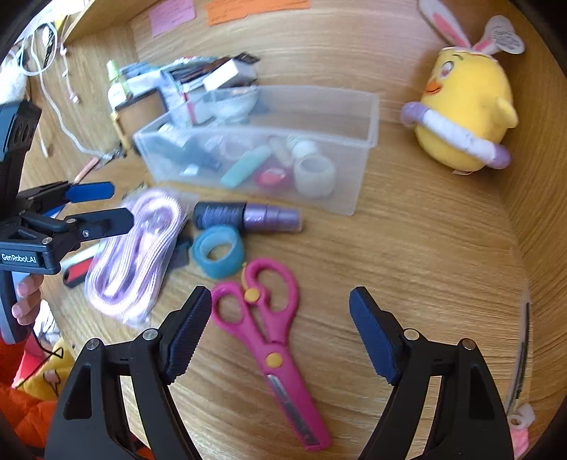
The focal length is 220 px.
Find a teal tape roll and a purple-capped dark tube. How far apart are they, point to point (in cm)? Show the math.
Teal tape roll: at (219, 235), depth ≈ 16.9 cm
Purple-capped dark tube: at (245, 216), depth ≈ 16.9 cm
Difference across the image ≈ 2.5 cm
Depth difference = 16.9 - 16.9 = 0.0 cm
Distance = sqrt(difference across the image^2 + depth difference^2) = sqrt(2.5^2 + 0.0^2) = 2.5 cm
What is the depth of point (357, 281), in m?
0.145
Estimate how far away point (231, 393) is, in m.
0.104
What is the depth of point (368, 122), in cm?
24.3
